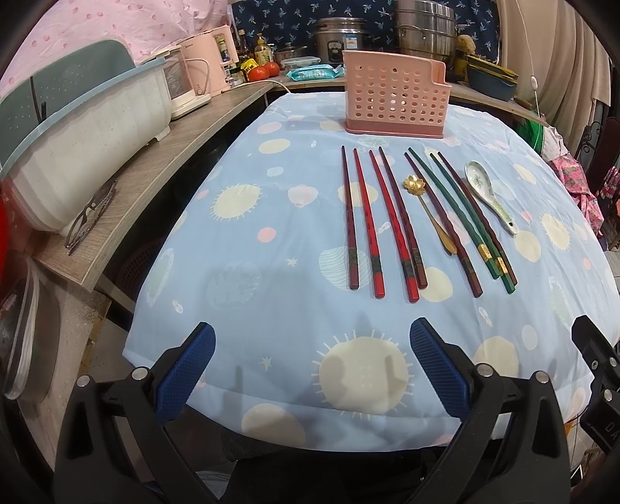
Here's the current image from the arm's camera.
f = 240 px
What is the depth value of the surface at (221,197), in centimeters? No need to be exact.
It's about 29 cm away.
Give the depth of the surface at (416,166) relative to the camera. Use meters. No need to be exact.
It's 0.30 m away.
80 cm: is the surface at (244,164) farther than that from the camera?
No.
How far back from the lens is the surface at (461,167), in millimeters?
Looks like 292 mm.
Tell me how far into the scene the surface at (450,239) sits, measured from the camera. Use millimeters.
Maybe 211 mm.
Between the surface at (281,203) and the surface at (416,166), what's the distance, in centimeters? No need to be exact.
My estimate is 20 cm.
